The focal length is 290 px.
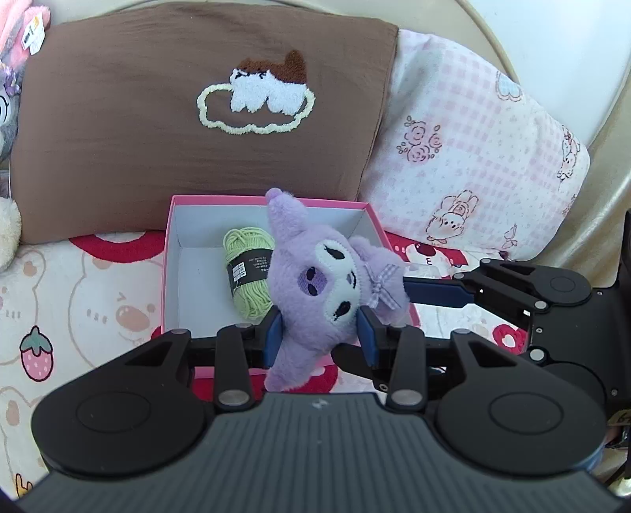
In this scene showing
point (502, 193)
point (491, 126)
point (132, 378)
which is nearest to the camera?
point (132, 378)

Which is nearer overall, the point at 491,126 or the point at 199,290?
the point at 199,290

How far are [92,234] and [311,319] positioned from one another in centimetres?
43.4

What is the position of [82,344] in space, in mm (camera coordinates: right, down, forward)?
(-312, 133, 279)

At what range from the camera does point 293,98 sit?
1.163 feet

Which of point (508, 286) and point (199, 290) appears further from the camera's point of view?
point (199, 290)

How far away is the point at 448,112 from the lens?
410 millimetres

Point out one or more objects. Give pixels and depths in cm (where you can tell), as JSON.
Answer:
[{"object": "bed sheet", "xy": [79, 296], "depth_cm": 31.5}, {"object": "brown pillow", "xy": [196, 110], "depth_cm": 33.6}, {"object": "purple plush toy", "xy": [327, 284], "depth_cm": 15.0}, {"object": "pink checked pillow", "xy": [473, 157], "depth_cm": 47.3}, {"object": "pink box", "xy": [173, 236]}, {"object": "green yarn ball", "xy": [247, 272], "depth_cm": 35.5}]

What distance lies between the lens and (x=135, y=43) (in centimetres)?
28.7

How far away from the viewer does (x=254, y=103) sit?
13.70 inches

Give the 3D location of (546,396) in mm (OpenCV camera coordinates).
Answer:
(54, 36, 47)

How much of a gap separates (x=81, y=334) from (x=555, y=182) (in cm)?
95.8

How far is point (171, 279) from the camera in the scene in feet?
1.067

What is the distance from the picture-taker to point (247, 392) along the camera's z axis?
0.061 meters

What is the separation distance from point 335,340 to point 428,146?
1.343 feet

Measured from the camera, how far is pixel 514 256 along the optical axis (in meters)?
0.669

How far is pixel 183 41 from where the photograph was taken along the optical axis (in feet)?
1.000

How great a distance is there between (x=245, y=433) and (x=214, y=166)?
0.377 metres
